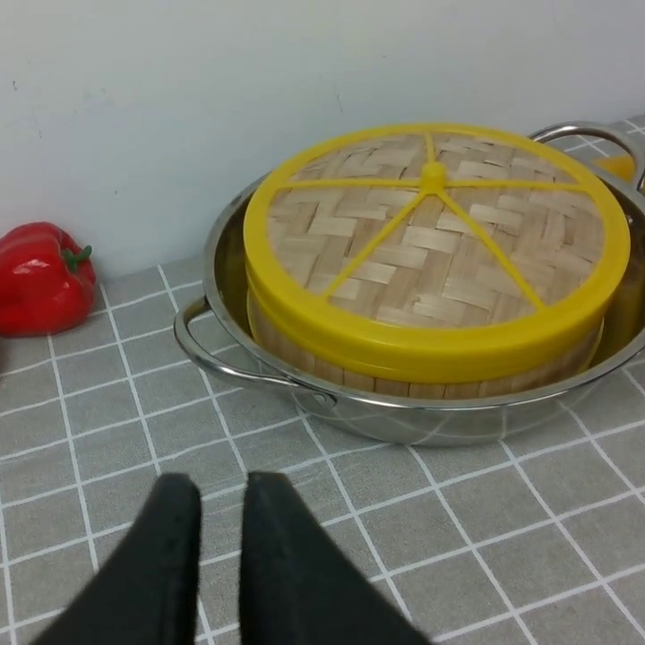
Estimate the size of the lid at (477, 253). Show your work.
True size ≈ 20.5 cm
Endpoints: (245, 253), (628, 253)
Size in pixels = 628 - 245 = 383 px
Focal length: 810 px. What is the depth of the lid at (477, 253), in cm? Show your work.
Depth = focal length · true size / size in pixels = 810 · 20.5 / 383 = 43.4 cm
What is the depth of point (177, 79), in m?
0.548
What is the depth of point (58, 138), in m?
0.548
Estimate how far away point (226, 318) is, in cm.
45.8
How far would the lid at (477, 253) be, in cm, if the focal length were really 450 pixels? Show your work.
Depth = focal length · true size / size in pixels = 450 · 20.5 / 383 = 24.1 cm
